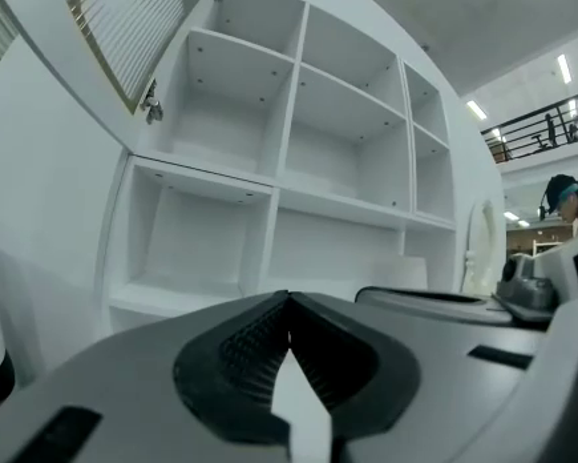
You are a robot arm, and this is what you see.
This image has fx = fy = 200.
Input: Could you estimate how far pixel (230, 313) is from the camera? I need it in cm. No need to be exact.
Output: 9 cm.
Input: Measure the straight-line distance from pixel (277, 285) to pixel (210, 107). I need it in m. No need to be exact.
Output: 0.62 m.
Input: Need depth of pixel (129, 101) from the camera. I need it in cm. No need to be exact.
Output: 21 cm.
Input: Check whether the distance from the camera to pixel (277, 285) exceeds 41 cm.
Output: Yes.
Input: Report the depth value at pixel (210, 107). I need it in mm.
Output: 538 mm.
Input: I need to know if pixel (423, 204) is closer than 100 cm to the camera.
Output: Yes.
